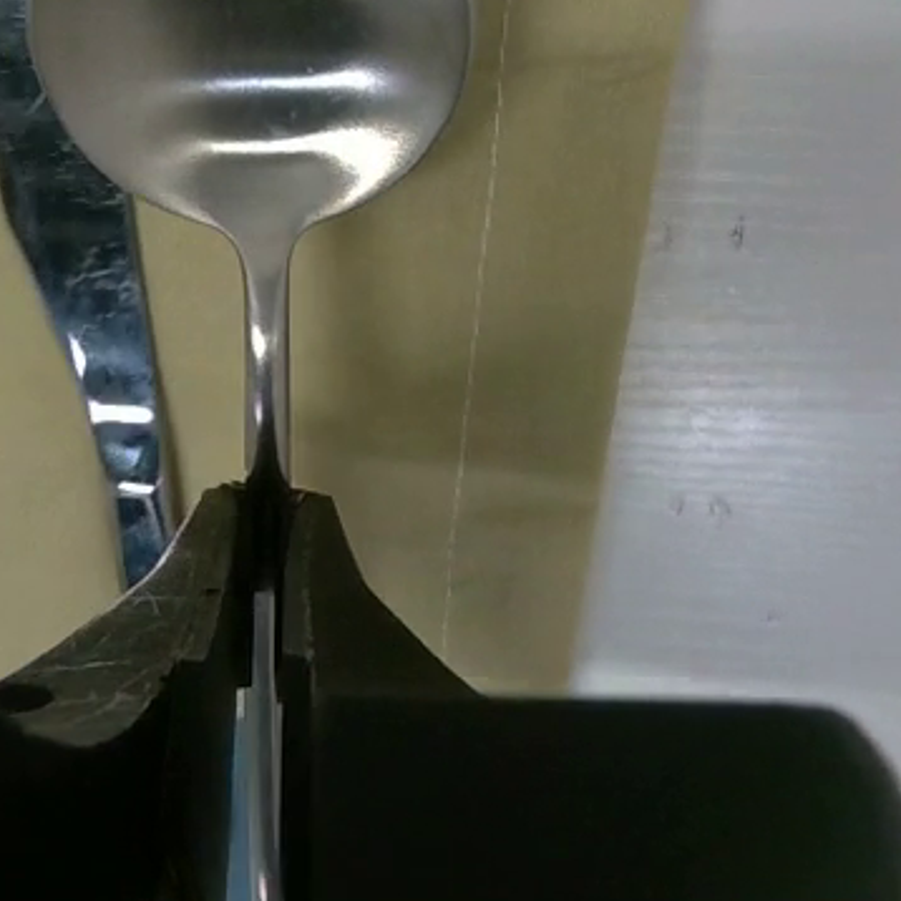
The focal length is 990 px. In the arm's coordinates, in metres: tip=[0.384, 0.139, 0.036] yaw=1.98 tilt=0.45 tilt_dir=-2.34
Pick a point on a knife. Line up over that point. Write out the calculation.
Knife: at (49, 245)
Spot straight below the gripper: (292, 461)
Offset right in the image ≈ -0.038 m
Offset up in the image ≈ 0.035 m
Image right, in the arm's axes = (cos(yaw), sin(yaw)) = (cos(1.98), sin(1.98)) = (-0.398, 0.917)
Image up, in the arm's axes = (-sin(yaw), cos(yaw)) = (-0.917, -0.398)
Move = offset right × image right + offset up × image up = -0.038 × (-0.398, 0.917) + 0.035 × (-0.917, -0.398) = (-0.017, -0.049) m
New position = tip + move = (0.384, 0.139) + (-0.017, -0.049) = (0.367, 0.090) m
Distance to move = √((-0.017)² + (-0.049)²) = 0.052 m
Lined up already (within 0.02 m)? 0.052 ≥ 0.02, so no
